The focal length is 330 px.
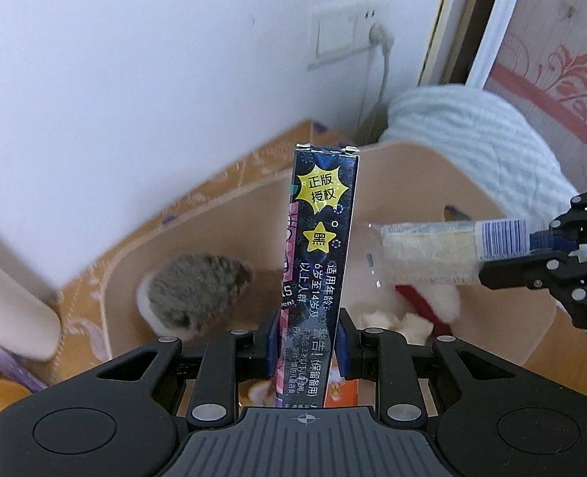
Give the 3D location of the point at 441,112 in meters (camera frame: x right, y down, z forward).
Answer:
(0.231, -0.201, 0.462)

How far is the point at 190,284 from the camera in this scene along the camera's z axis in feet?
0.734

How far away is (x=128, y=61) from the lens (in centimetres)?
23.3

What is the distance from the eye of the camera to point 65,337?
28.7cm

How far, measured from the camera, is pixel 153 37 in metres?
0.234

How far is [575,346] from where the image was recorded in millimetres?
275

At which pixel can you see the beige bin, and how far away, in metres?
[414, 178], 0.294 metres

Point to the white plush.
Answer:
[436,305]

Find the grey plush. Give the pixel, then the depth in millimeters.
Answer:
(195, 288), 224 millimeters

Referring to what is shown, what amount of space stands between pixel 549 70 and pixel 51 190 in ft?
2.776

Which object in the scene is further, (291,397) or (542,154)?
(542,154)

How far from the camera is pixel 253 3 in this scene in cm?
27.1

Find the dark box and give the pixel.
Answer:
(321, 253)

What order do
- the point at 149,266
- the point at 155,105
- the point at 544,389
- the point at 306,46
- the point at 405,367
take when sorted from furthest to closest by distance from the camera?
the point at 306,46 > the point at 155,105 > the point at 149,266 > the point at 405,367 > the point at 544,389

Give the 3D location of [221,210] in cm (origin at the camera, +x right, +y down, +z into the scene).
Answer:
(-5.1, -2.0, 23.4)

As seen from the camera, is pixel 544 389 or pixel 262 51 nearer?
pixel 544 389

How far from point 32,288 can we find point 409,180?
1.361 ft

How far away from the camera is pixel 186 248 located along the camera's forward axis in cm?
23.4

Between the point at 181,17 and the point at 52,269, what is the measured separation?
290 millimetres

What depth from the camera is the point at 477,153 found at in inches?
17.10

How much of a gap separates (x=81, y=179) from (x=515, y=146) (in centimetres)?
57.1
